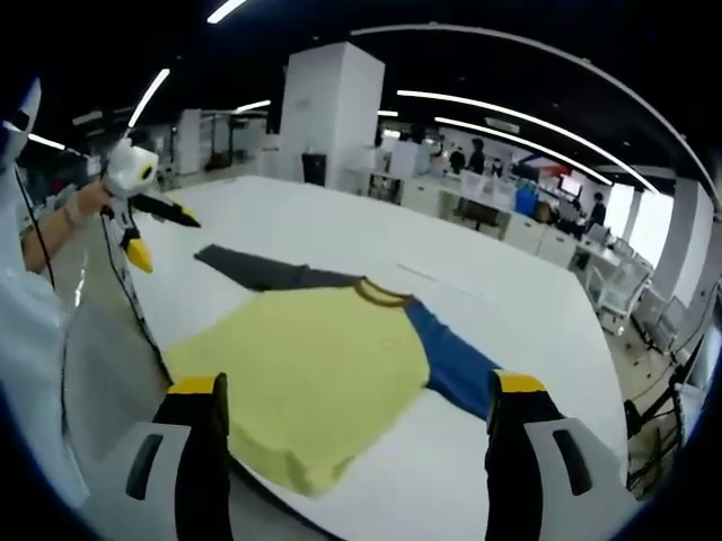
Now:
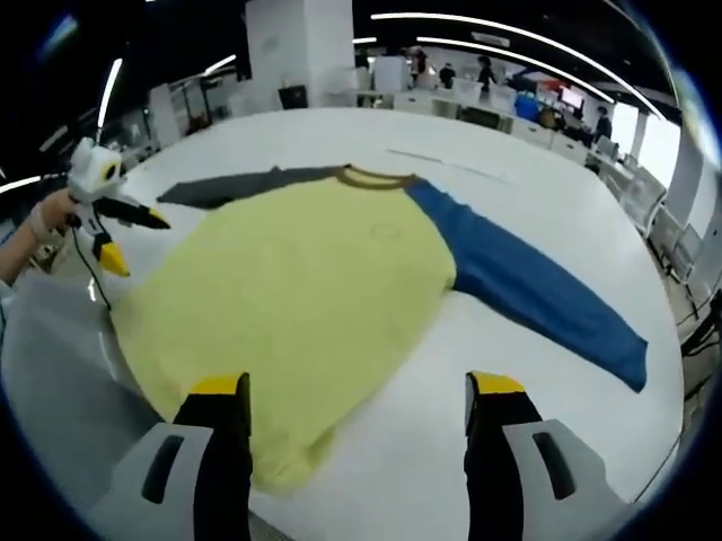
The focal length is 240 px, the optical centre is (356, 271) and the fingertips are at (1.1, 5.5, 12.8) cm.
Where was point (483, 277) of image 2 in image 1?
[447, 381]
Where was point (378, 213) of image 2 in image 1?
[383, 328]
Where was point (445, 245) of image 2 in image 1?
[425, 356]
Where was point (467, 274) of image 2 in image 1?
[437, 379]
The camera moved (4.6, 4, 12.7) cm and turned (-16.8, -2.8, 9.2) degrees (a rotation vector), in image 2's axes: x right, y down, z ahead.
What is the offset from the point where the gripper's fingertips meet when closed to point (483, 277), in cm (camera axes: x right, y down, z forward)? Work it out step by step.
Same point in image 1: (447, 381)
Lens distortion: too large to triangulate
Estimated depth ~ 20.7 cm
Right of the camera ~ 12.2 cm
Down from the camera ~ 0.6 cm
From the fingertips = (right, down, depth) - fingertips = (12.2, 0.6, 20.7) - (1.1, 5.5, 12.8) = (11.1, -4.9, 7.9) cm
Between the fingers? no
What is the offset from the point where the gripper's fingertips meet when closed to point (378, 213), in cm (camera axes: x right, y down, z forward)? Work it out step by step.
Same point in image 1: (383, 328)
Lens distortion: too large to triangulate
Estimated depth ~ 29.2 cm
Right of the camera = (x - centre x) * depth / focal length = (378 - 356) * 29.2 / 240 = 2.7 cm
Down from the camera = (y - centre y) * depth / focal length = (213 - 271) * 29.2 / 240 = -7.1 cm
From the fingertips = (right, down, depth) - fingertips = (2.7, -7.1, 29.2) - (1.1, 5.5, 12.8) = (1.6, -12.6, 16.4) cm
Between the fingers? no
